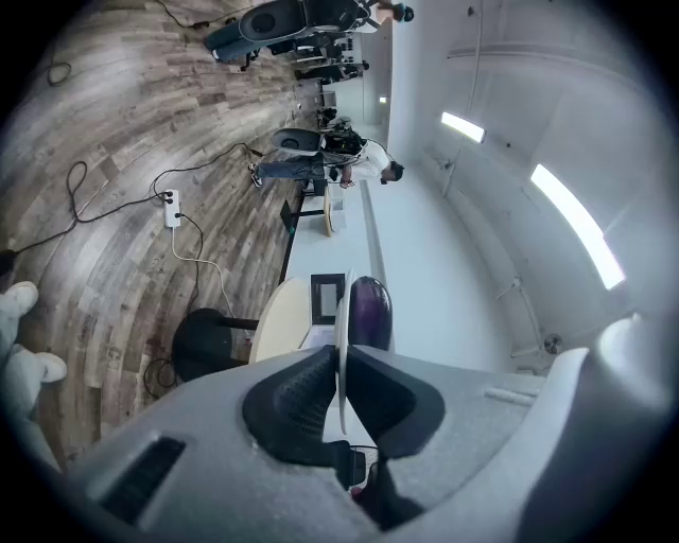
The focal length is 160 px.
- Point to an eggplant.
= (368, 308)
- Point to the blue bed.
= Not visible
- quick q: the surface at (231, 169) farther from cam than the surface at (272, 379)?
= Yes
